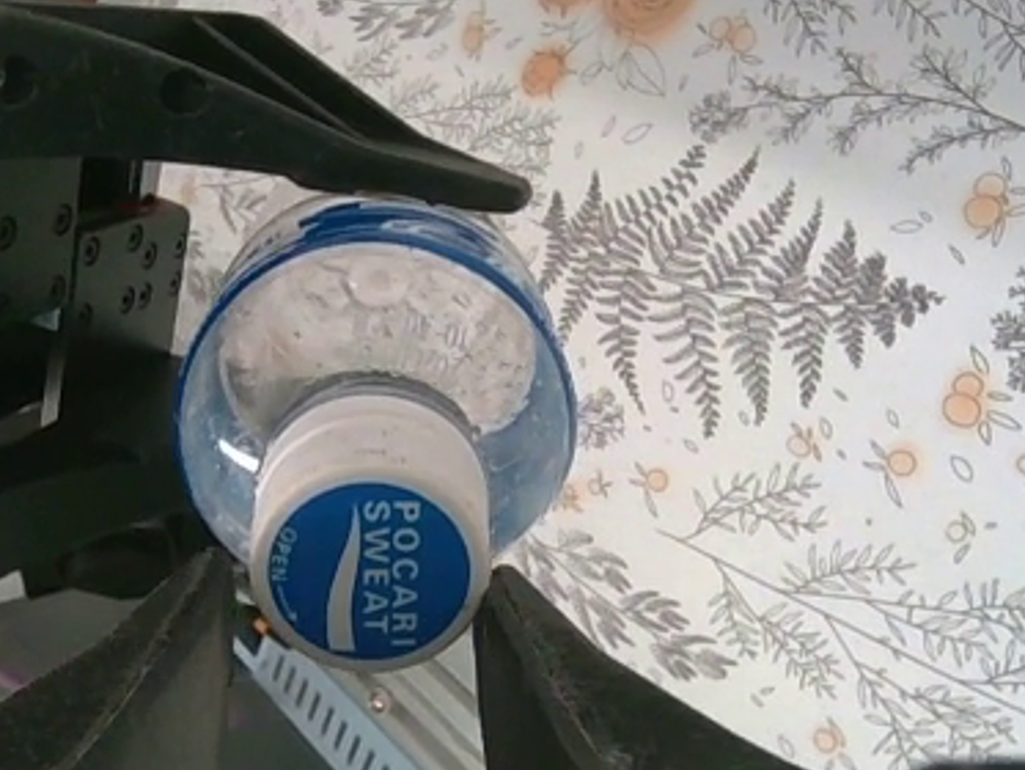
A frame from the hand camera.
What's the white bottle cap's width (cm)? Roughly is fine. Format: JSON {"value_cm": 3}
Depth estimate for the white bottle cap, please. Report lengths in cm. Roughly is fine. Format: JSON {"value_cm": 13}
